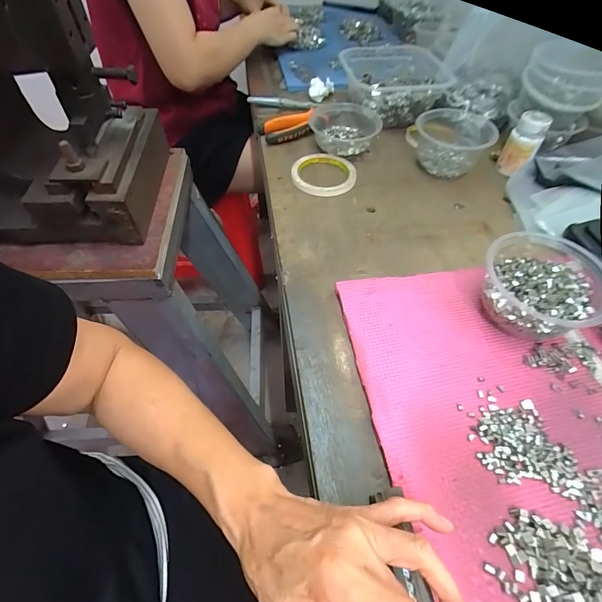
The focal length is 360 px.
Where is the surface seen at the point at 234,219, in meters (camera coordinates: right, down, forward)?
(-0.242, -0.299, 1.304)

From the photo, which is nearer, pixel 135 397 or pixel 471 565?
pixel 471 565

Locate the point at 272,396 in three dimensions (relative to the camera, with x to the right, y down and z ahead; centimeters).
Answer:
(-8.6, 28.6, 106.9)

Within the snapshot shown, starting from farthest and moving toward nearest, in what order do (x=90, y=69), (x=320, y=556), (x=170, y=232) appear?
(x=170, y=232) > (x=90, y=69) > (x=320, y=556)

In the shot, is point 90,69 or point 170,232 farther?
point 170,232

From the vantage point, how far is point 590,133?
0.534m

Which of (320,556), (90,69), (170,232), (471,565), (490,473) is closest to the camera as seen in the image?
(320,556)

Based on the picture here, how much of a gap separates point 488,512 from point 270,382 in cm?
88.2

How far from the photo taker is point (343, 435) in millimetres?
318

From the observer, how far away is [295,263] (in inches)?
17.24

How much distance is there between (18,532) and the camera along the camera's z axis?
0.197 m

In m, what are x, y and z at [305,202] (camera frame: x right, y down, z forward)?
(0.006, -0.140, 0.509)

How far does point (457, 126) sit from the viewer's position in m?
0.631

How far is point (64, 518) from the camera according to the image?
0.799ft

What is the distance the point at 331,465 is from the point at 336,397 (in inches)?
2.40

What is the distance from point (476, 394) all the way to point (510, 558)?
0.405ft

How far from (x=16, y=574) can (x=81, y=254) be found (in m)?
0.397

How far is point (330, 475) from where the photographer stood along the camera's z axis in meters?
0.298

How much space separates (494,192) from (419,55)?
0.389 meters

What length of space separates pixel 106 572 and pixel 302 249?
1.183ft

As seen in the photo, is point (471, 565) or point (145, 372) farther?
point (145, 372)

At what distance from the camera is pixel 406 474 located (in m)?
0.289

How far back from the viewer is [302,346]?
0.372 m
